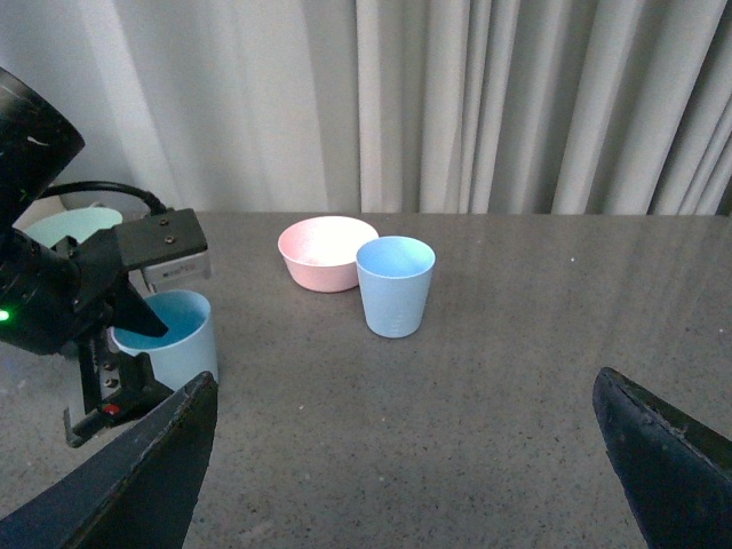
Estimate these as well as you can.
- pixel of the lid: No lid in this image.
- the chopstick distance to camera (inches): Not found.
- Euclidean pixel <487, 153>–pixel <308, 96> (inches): 10.3
